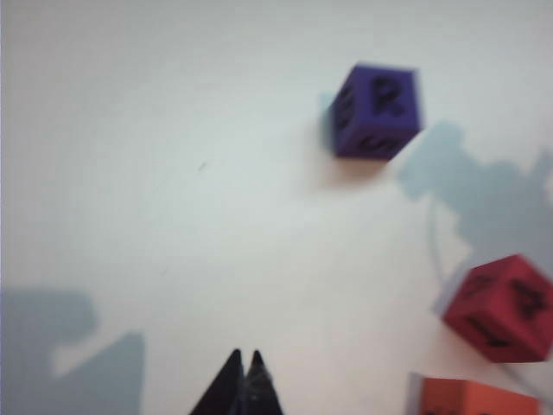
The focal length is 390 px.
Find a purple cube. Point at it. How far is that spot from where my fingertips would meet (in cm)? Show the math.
Where the fingertips would meet: pixel (245, 365), depth ≈ 9.5 cm
Purple cube: pixel (375, 111), depth ≈ 27.8 cm
Forward = object depth − fingertip depth = 27.8 − 9.5 = 18.3 cm
Right of the fingertips ≈ 7.4 cm
Down from the fingertips ≈ -10.6 cm
Total distance = √(forward² + right² + down²) = √(18.3² + 7.4² + (-10.6)²) = 22.4 cm
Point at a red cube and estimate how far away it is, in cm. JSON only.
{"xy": [499, 309], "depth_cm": 25.3}
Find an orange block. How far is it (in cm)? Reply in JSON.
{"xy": [446, 397], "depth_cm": 24.8}
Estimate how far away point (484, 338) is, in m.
0.277
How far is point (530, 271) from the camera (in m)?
0.267
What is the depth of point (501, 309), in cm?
25.3
